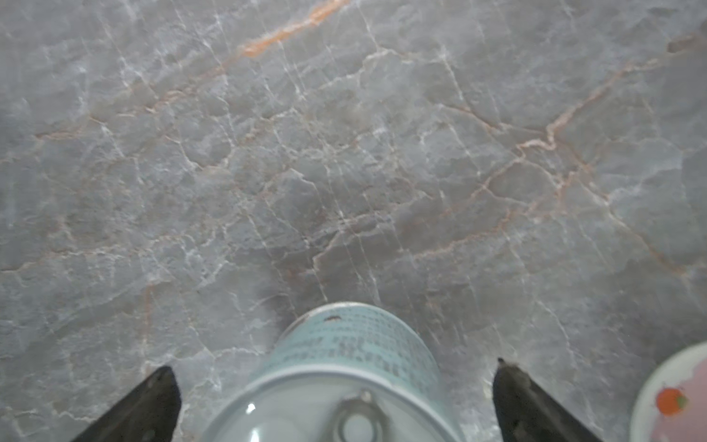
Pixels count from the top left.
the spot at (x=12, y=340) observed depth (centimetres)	14.8
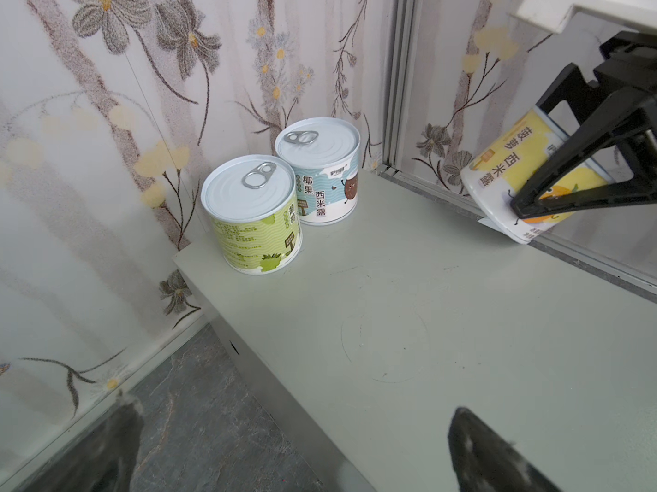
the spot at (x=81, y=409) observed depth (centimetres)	52.4
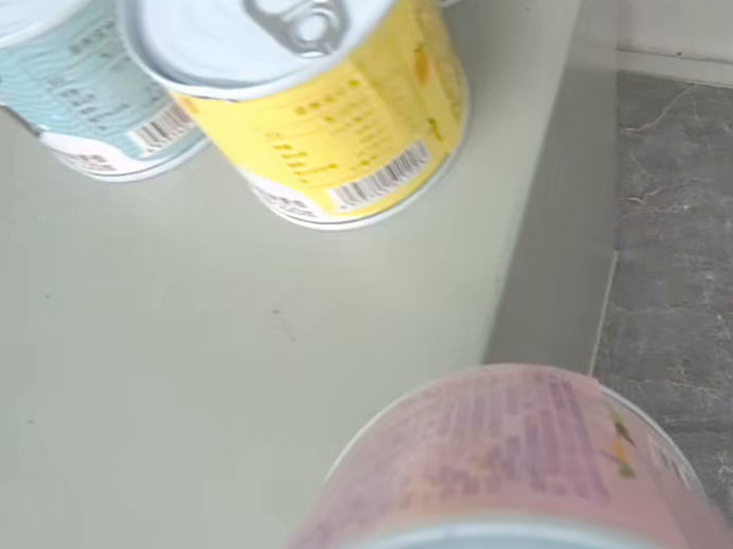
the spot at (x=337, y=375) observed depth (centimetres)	20.3
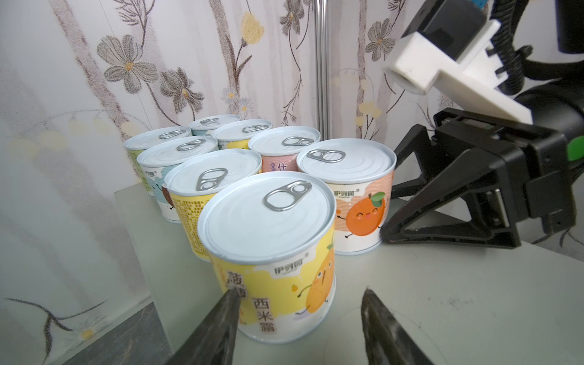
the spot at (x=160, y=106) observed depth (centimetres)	48.4
